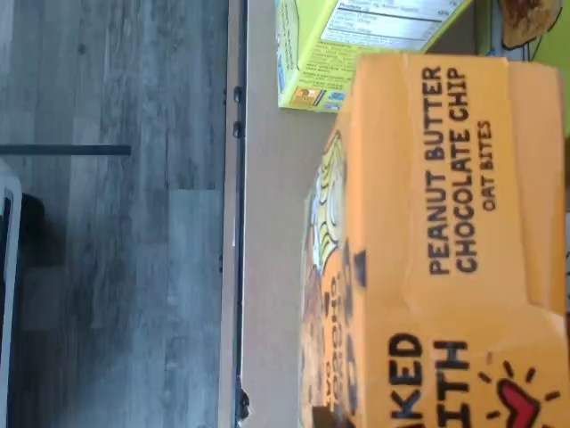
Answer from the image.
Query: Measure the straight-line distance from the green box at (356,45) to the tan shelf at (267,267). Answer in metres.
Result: 0.110 metres
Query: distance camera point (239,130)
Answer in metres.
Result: 0.288 metres
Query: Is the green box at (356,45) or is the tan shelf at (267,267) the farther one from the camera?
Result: the tan shelf
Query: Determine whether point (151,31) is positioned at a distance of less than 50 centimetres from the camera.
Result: nope
